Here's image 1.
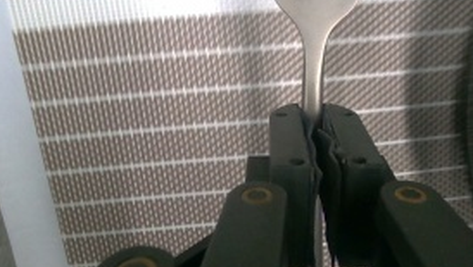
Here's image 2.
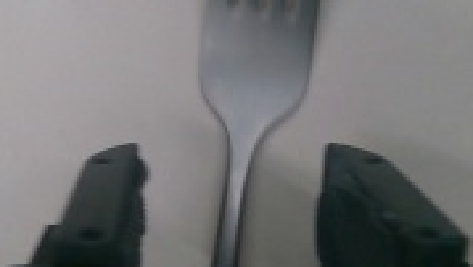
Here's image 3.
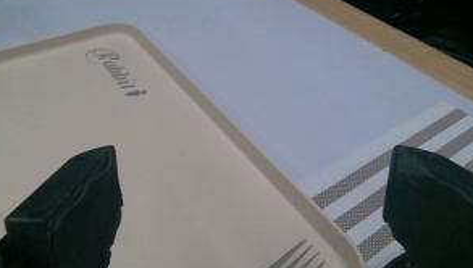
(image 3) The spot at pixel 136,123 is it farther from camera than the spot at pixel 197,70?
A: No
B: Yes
A
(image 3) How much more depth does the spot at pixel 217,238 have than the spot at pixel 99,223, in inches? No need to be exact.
6 inches.
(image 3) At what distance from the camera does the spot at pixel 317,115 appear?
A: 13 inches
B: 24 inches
A
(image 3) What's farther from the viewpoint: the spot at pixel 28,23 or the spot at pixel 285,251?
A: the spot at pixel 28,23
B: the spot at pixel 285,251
A
